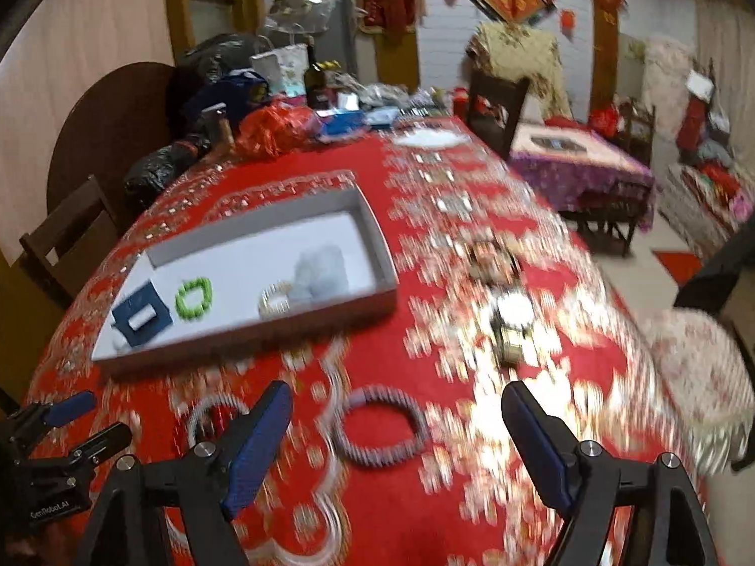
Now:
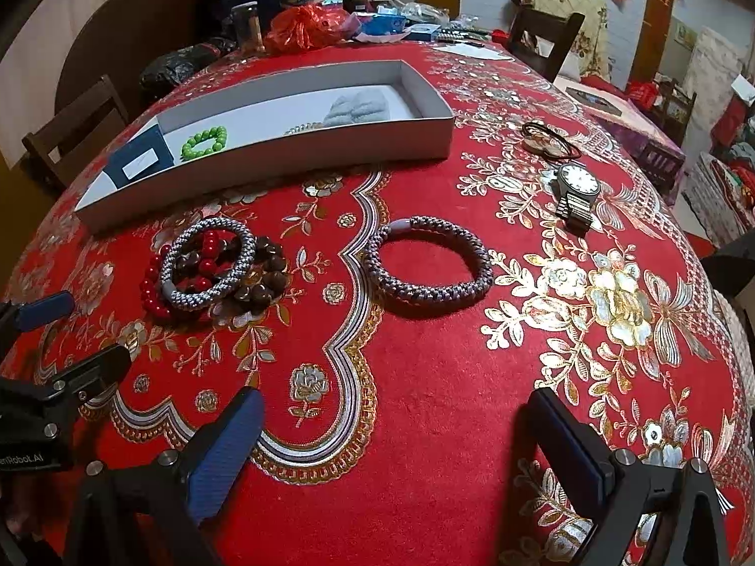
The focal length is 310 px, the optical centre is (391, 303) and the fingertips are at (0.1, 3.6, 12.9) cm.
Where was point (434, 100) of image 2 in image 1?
[384, 251]
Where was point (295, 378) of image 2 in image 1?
[296, 517]
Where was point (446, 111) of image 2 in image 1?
[392, 274]
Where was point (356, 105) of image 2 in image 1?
[316, 274]
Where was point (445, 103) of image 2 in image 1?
[390, 263]
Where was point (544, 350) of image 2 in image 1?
[468, 484]
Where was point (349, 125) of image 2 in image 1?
[311, 307]
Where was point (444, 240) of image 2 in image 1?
[392, 407]
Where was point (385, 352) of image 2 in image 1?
[353, 497]
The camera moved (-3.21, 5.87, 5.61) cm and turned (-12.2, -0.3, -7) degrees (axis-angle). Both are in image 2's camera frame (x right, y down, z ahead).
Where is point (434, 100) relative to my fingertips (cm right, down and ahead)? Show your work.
Same point in image 1: (384, 251)
Lens distortion: too large to triangulate
Estimated depth ≈ 21.6 cm
Right of the camera ≈ 3.6 cm
Down from the camera ≈ -16.9 cm
From the fingertips = (right, down, depth) - fingertips = (3.6, -16.9, 21.6) - (0.1, 3.6, 12.9) = (3.5, -20.5, 8.7) cm
Between the fingers? no
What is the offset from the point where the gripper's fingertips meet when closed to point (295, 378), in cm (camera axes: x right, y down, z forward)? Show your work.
Same point in image 1: (296, 517)
Lens distortion: too large to triangulate
Estimated depth ≈ 12.0 cm
Right of the camera ≈ -4.0 cm
Down from the camera ≈ 3.1 cm
From the fingertips = (right, down, depth) - fingertips = (-4.0, 3.1, 12.0) - (0.1, 3.6, 12.9) = (-4.1, -0.5, -0.9) cm
Between the fingers? maybe
